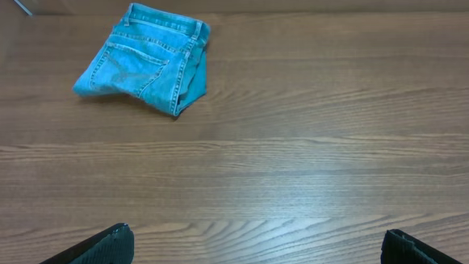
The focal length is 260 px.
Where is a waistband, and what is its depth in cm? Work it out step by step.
Position in the image: (140, 13)
Opposite edges: (126, 12), (209, 31)
Size in the image = √((209 - 126)² + (31 - 12)²) = 85 px
Real size ≈ 18.1 cm
Depth = focal length · real size / size in the image = 260 · 18.1 / 85 = 55.4 cm
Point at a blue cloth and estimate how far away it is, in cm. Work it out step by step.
Position in the image: (148, 64)
Opposite edges: (101, 48), (206, 69)
Size in the image = √((206 - 101)² + (69 - 48)²) = 107 px
Real size ≈ 22.1 cm
Depth = focal length · real size / size in the image = 260 · 22.1 / 107 = 53.7 cm
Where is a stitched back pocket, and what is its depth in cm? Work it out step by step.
Position in the image: (126, 69)
Opposite edges: (97, 62), (150, 82)
Size in the image = √((150 - 97)² + (82 - 62)²) = 57 px
Real size ≈ 11.9 cm
Depth = focal length · real size / size in the image = 260 · 11.9 / 57 = 54.3 cm
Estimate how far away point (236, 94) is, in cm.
58.1
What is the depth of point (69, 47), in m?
0.63
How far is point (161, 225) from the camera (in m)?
0.46
